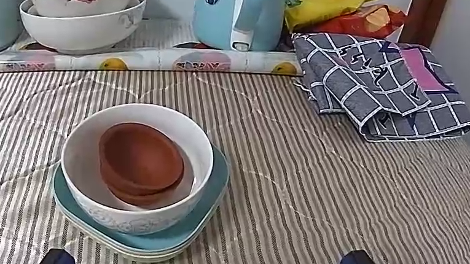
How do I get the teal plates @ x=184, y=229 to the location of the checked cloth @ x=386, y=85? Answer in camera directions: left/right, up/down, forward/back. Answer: 28.1 centimeters to the right, 15.9 centimeters up and 21.7 centimeters forward.
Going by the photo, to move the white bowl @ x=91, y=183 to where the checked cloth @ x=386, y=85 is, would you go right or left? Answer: Right.
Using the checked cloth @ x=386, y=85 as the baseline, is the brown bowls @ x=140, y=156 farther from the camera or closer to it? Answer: Closer.
